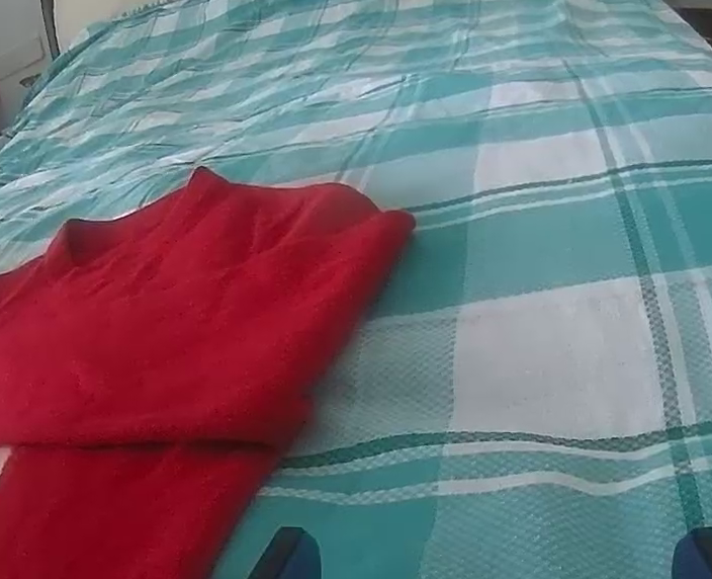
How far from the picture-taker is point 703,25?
47.20 inches

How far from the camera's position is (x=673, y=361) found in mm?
193

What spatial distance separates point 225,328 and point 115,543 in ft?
0.364

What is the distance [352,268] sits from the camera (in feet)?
0.920

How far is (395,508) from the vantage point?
17.8 centimetres

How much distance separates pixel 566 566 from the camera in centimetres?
14.1

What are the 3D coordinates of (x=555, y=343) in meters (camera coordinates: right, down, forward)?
(0.073, 0.019, 0.220)

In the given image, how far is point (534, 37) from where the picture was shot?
789 mm

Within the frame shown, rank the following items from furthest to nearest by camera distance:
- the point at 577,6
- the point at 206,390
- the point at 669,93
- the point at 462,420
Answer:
the point at 577,6 > the point at 669,93 > the point at 206,390 > the point at 462,420

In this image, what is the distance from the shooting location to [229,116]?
0.817 metres

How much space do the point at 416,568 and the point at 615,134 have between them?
0.298 m

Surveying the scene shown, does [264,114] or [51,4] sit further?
[51,4]

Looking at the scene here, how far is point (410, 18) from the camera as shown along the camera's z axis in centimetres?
115.5

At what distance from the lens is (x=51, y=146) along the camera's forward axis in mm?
1021

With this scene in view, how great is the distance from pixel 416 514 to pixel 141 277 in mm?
240

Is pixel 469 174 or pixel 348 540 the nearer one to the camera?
pixel 348 540

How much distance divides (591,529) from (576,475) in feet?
0.074

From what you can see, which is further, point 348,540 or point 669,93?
point 669,93

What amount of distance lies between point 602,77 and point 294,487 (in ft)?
1.492

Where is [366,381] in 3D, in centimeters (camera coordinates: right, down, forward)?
(0.4, 3.5, 23.7)

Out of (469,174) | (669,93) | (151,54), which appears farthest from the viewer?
(151,54)

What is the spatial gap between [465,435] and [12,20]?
7.931 ft

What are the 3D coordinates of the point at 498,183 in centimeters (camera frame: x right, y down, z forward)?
(7.7, -5.9, 33.5)
